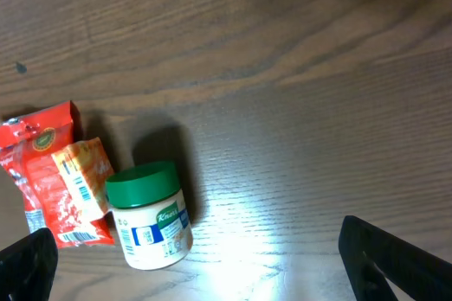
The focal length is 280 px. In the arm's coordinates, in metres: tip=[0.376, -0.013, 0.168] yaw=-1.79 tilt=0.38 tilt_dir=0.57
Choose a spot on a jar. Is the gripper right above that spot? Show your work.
Jar: pixel (144, 188)
Going straight down, the gripper lands at: (243, 151)
Offset right in the image ≈ -0.074 m
Offset up in the image ≈ -0.024 m
Image right, in the arm's axes = (cos(yaw), sin(yaw)) = (cos(-1.79), sin(-1.79)) = (-0.217, -0.976)
Image up, in the arm's axes = (-sin(yaw), cos(yaw)) = (0.976, -0.217)
Move = offset right × image right + offset up × image up = -0.074 × (-0.217, -0.976) + (-0.024) × (0.976, -0.217) = (-0.007, 0.077) m
Target = tip + move = (0.376, -0.013) + (-0.007, 0.077) = (0.369, 0.064) m
Distance to move = √((-0.007)² + 0.077²) = 0.077 m
Lined up (within 0.02 m)? 0.077 ≥ 0.02, so no
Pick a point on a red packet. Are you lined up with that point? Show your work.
Red packet: pixel (34, 135)
Going straight down, the gripper lands at: (243, 151)
Offset right in the image ≈ -0.226 m
Offset up in the image ≈ 0.009 m
Image right, in the arm's axes = (cos(yaw), sin(yaw)) = (cos(-1.79), sin(-1.79)) = (-0.217, -0.976)
Image up, in the arm's axes = (-sin(yaw), cos(yaw)) = (0.976, -0.217)
Move = offset right × image right + offset up × image up = -0.226 × (-0.217, -0.976) + 0.009 × (0.976, -0.217) = (0.058, 0.219) m
Target = tip + move = (0.376, -0.013) + (0.058, 0.219) = (0.434, 0.206) m
Distance to move = √(0.058² + 0.219²) = 0.227 m
Lined up (within 0.02 m)? 0.227 ≥ 0.02, so no
